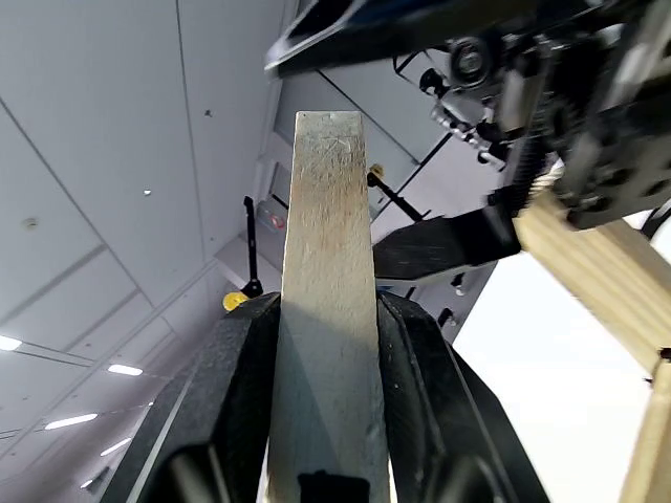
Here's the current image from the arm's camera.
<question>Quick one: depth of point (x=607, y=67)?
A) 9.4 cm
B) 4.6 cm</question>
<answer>A</answer>
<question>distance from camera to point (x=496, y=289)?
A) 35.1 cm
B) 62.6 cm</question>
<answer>B</answer>
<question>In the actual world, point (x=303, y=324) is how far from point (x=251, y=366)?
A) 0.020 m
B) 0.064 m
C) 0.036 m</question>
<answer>A</answer>
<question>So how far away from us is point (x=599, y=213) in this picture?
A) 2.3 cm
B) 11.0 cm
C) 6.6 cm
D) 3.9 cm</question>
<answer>B</answer>
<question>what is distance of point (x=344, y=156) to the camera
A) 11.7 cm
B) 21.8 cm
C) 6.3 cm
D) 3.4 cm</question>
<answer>A</answer>
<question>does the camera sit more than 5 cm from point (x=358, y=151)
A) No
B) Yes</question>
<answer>B</answer>
